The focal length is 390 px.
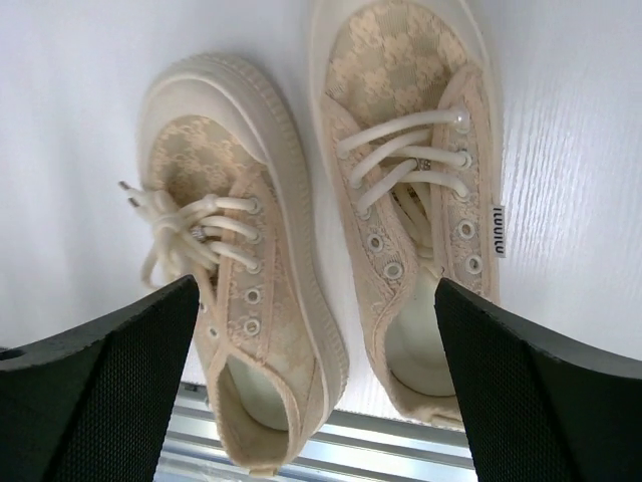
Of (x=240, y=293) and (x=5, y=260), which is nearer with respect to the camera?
(x=240, y=293)

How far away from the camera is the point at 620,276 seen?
23.1 cm

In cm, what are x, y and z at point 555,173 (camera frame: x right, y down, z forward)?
(13.3, -3.8, 22.2)

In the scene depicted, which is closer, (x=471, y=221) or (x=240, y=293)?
(x=471, y=221)

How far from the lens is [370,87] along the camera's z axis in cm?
18.9

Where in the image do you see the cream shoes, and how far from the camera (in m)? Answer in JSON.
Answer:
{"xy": [401, 181], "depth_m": 0.178}

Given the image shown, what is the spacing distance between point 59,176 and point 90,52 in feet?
0.32

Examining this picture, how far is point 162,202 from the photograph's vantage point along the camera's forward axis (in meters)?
0.21

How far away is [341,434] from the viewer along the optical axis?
0.31 meters

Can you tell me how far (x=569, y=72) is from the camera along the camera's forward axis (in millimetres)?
207

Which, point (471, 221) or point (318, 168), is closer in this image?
point (471, 221)

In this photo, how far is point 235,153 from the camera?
0.21m

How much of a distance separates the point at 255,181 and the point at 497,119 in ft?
0.40

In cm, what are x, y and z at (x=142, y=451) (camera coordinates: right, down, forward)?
(-4.9, 5.7, 10.5)

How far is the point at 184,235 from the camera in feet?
0.67

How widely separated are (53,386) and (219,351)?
5.87 inches

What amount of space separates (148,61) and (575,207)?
27.9cm

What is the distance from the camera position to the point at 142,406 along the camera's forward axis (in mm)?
105
